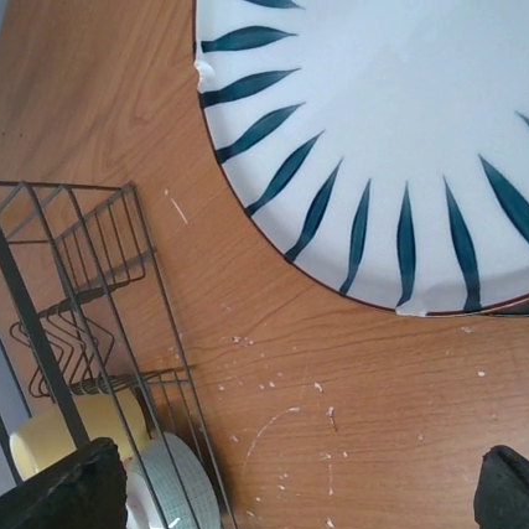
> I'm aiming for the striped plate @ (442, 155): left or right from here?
My answer: right.
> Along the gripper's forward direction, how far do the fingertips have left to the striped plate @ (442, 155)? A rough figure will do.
The striped plate @ (442, 155): 4in.
